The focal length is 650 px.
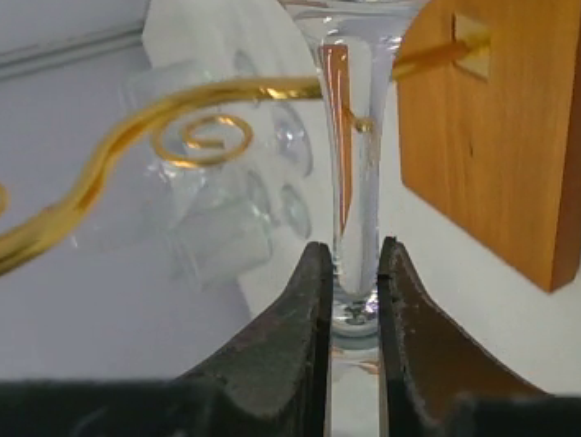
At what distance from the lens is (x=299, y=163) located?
1.882 ft

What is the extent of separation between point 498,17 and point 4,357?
35.60 inches

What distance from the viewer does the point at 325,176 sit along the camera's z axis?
1.755ft

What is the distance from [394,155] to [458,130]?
0.109m

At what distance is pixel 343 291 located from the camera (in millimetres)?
111

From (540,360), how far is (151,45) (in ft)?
2.505

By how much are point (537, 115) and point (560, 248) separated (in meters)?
0.065

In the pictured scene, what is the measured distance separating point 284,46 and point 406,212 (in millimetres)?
178

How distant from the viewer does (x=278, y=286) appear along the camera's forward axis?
2.667ft

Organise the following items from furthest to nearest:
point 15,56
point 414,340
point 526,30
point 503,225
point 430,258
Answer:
point 15,56
point 430,258
point 503,225
point 526,30
point 414,340

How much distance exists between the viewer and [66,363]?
0.989m

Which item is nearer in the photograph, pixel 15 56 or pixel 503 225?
pixel 503 225

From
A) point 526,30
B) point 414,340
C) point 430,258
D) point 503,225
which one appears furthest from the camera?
point 430,258

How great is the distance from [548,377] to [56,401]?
35.9 cm

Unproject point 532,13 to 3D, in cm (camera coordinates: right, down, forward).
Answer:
(9.2, -7.8, 23.2)

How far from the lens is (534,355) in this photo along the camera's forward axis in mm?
355

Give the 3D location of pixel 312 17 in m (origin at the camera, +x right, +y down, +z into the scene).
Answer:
(0.004, -0.036, 0.114)

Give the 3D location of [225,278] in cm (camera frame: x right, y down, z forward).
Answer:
(-5.7, 5.4, 60.9)

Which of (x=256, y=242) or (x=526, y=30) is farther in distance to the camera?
(x=256, y=242)

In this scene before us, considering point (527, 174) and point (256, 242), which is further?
point (256, 242)

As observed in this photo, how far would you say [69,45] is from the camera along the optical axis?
998 mm

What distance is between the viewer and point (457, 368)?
78 millimetres

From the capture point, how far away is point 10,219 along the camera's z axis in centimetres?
98.3
